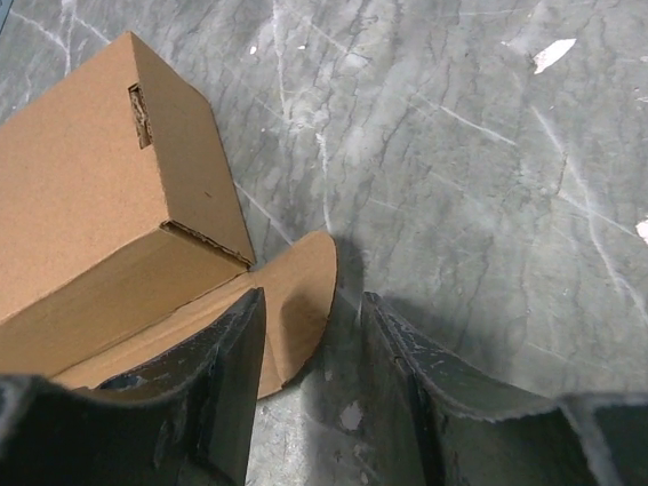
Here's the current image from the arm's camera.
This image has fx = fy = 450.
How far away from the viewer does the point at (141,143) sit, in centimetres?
Approximately 14.6 cm
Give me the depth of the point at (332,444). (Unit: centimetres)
Approximately 14.4 cm
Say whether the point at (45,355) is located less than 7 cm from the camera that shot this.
No
